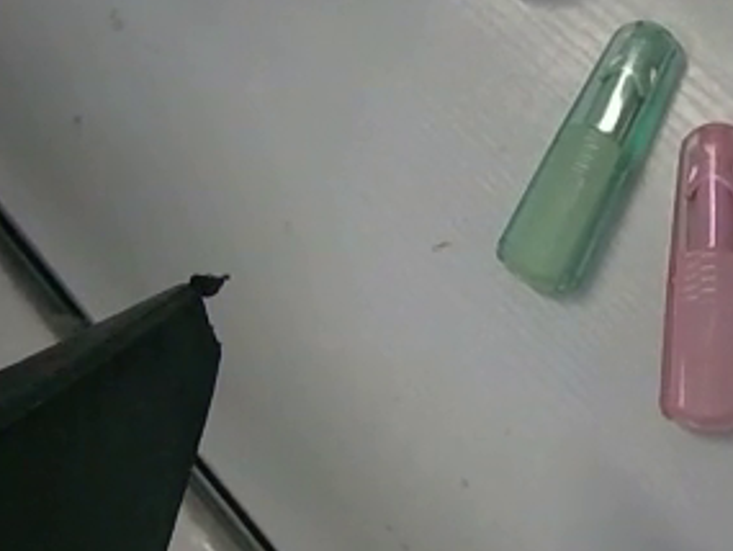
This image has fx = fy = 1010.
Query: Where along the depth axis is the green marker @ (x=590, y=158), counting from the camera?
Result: Approximately 28.6 cm.
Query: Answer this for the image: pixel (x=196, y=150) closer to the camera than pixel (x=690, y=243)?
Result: no
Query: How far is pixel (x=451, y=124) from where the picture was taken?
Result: I'd say 32.1 cm.
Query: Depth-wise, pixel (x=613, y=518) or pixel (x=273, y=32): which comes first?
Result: I'd say pixel (x=613, y=518).
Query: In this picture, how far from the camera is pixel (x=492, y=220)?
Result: 31.1 cm or so.
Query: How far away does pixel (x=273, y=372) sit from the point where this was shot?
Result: Pixel (x=273, y=372) sits about 34.6 cm away.
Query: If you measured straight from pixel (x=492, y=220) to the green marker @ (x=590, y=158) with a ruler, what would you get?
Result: Roughly 4.0 cm.
